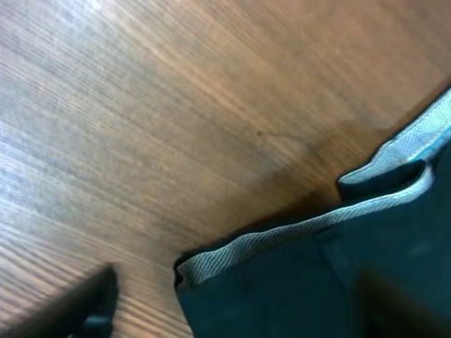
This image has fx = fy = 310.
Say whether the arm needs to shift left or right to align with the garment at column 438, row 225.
right
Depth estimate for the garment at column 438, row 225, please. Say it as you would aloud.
eight inches
